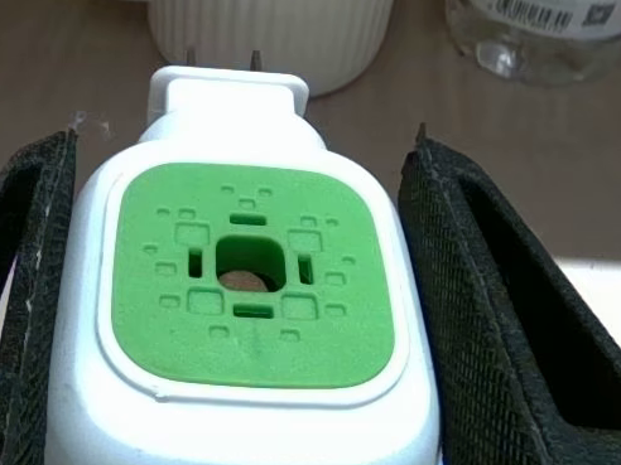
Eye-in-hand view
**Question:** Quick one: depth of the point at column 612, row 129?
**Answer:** 12.1 inches

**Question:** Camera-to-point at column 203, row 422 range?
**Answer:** 3.0 inches

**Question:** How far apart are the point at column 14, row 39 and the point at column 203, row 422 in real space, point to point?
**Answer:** 10.2 inches

